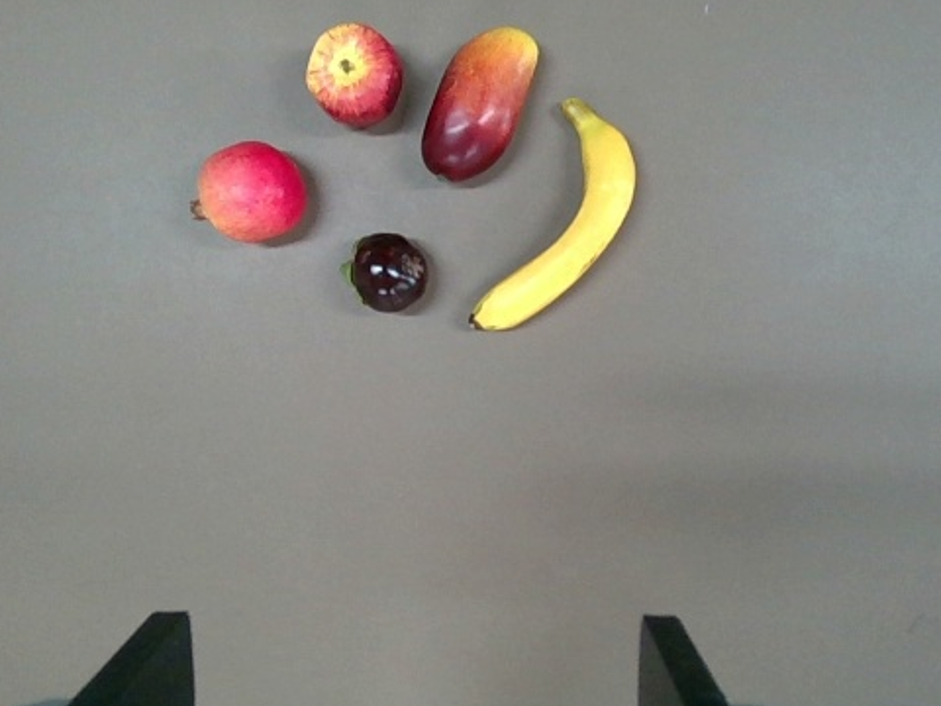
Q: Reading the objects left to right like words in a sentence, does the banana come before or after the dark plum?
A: after
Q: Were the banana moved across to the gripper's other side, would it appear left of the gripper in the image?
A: yes
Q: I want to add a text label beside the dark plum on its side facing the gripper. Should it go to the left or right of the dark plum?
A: right
